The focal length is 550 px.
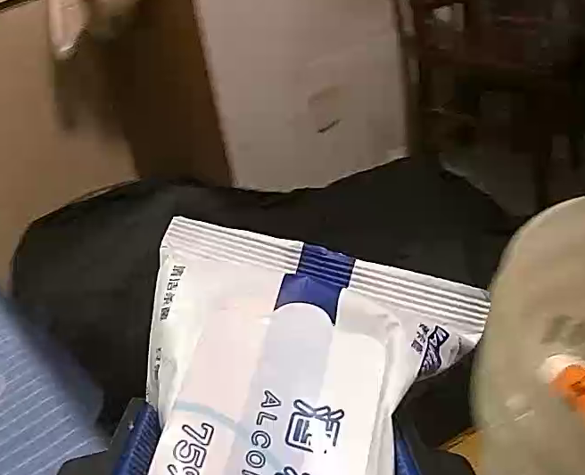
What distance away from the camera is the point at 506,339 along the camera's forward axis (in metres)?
0.251

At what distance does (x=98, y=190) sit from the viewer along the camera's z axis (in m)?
1.205

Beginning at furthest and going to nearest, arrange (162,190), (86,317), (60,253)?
1. (162,190)
2. (60,253)
3. (86,317)

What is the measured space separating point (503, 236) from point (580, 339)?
0.673 metres

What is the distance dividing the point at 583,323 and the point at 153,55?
0.905 meters

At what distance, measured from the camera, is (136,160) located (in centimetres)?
126.4

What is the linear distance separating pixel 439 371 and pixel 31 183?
1.139 metres

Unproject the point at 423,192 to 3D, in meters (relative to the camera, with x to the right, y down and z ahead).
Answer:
(0.287, -0.101, 1.180)

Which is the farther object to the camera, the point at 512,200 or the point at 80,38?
the point at 512,200

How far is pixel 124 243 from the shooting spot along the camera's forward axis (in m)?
0.857

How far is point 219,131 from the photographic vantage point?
106.8 centimetres

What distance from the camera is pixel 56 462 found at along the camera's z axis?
11.00 inches

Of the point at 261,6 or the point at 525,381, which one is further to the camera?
the point at 261,6

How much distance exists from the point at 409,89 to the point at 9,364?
1368 mm

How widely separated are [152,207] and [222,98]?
0.927ft

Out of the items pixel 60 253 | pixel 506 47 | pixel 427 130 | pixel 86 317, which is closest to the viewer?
pixel 86 317

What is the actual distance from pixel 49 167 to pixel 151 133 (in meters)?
0.238

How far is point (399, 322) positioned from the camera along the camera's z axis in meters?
0.123

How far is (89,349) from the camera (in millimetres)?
802

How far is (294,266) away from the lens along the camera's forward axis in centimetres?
13.4

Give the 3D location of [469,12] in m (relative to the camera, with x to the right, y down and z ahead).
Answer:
(0.542, -0.684, 1.507)

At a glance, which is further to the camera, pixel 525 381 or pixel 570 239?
pixel 570 239

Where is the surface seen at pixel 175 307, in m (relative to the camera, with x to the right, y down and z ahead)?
(-0.028, 0.017, 0.130)
